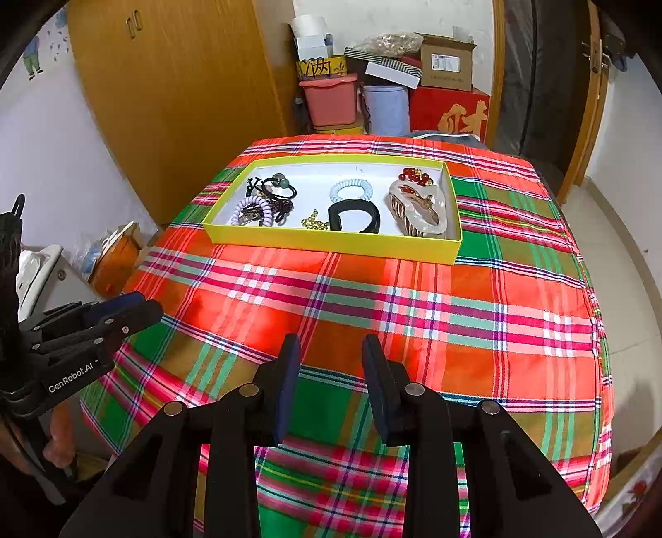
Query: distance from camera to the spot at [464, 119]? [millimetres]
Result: 883 millimetres
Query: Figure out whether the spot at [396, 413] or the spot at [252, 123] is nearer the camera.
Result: The spot at [396, 413]
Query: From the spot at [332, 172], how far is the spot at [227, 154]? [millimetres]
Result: 644 millimetres
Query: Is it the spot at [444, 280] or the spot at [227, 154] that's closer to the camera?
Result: The spot at [444, 280]
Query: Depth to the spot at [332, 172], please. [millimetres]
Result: 337 millimetres
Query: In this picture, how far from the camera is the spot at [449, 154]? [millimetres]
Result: 350 millimetres
